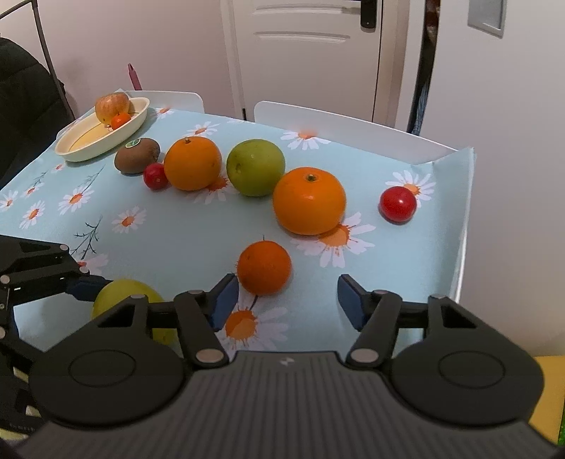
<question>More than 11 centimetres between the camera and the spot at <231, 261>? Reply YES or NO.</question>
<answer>YES</answer>
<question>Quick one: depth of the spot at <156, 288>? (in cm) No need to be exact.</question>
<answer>18 centimetres</answer>
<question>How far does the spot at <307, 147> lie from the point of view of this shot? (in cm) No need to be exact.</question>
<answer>30 centimetres</answer>
